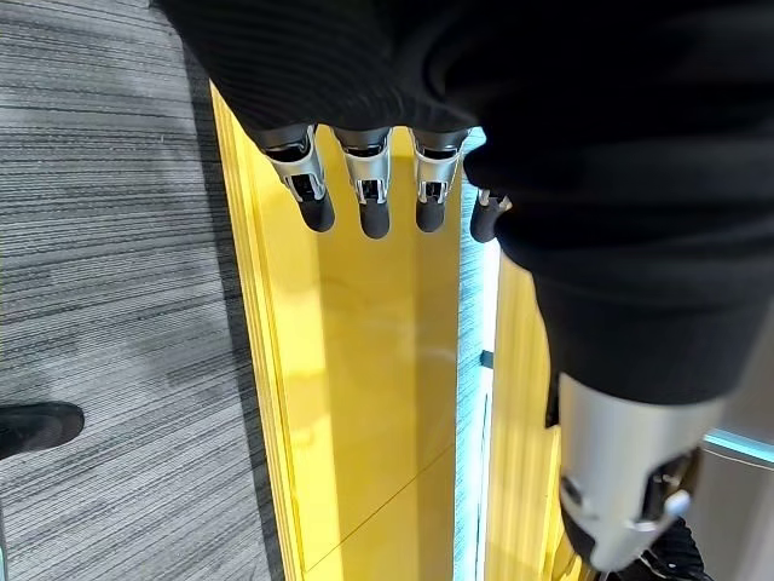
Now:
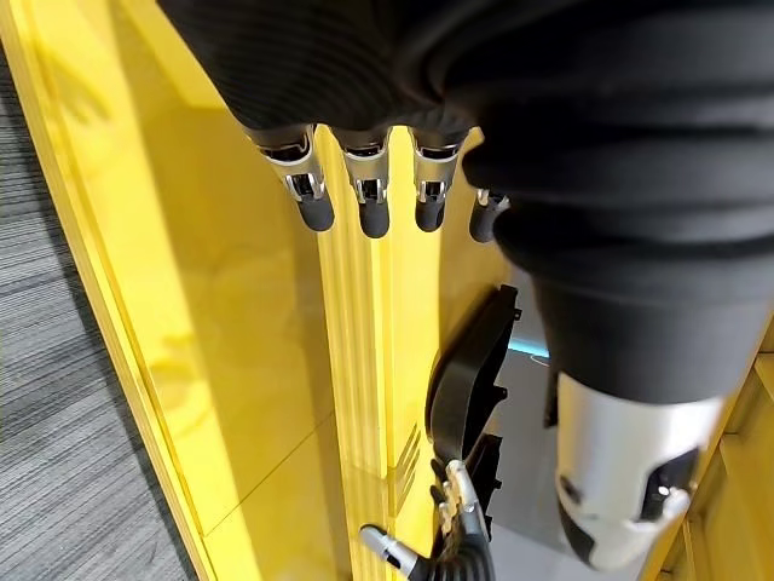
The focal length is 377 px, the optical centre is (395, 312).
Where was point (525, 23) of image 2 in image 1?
on the gripper
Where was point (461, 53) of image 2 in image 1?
on the gripper
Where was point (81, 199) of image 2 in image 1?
[256, 230]
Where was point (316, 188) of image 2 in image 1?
on the gripper
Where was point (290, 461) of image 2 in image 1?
[391, 508]
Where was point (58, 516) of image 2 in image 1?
[181, 521]
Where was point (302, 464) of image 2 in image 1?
[402, 513]
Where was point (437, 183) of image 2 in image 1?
on the gripper
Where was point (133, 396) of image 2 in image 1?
[267, 414]
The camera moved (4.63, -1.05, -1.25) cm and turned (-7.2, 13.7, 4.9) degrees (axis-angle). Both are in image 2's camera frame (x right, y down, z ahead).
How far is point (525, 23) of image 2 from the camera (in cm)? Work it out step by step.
Same point in image 1: it moves with the camera, so can't triangulate
Depth: about 4.5 cm
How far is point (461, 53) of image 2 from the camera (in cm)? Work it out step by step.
Same point in image 1: it moves with the camera, so can't triangulate
Depth: about 5.2 cm
